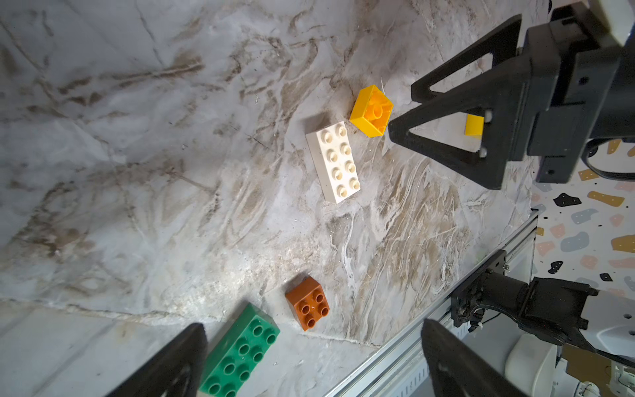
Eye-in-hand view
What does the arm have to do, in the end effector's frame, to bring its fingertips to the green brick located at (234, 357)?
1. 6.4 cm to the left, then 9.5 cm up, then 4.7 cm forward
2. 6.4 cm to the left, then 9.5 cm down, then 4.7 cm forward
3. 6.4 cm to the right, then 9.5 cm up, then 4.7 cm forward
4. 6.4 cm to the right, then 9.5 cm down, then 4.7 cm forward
2
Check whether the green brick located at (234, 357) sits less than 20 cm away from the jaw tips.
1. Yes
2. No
1
